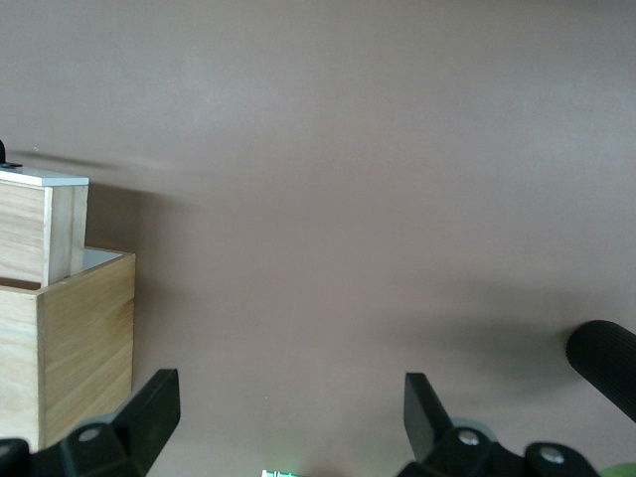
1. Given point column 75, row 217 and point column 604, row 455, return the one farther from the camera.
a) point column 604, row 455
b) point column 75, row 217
a
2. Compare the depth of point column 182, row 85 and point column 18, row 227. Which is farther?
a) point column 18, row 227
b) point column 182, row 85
b
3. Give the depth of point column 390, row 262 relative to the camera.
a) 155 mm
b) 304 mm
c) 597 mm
c
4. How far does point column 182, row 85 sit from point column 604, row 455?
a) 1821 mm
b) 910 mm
b
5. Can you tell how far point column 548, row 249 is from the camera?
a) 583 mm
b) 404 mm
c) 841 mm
a
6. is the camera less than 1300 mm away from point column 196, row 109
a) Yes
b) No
a
